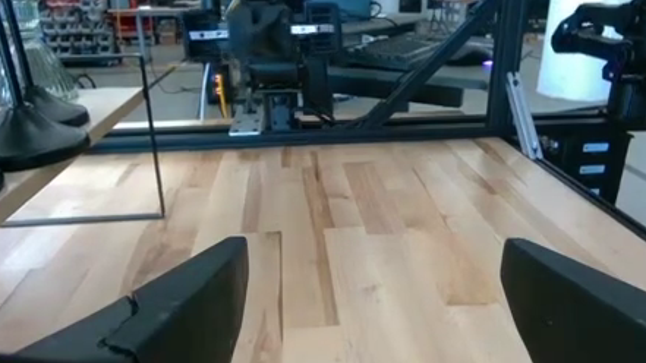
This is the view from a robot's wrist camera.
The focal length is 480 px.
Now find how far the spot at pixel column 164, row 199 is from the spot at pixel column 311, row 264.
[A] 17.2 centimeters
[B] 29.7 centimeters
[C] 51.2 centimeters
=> A
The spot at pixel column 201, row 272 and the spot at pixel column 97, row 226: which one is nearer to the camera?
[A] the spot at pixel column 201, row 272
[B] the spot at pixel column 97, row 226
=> A
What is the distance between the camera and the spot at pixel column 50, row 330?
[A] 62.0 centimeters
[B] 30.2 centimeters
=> B
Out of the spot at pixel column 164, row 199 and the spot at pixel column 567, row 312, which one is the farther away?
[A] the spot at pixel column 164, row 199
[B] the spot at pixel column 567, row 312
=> A
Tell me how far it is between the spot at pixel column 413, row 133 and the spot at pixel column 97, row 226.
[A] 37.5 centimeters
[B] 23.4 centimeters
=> A
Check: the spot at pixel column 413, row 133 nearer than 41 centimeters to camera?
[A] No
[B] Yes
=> A
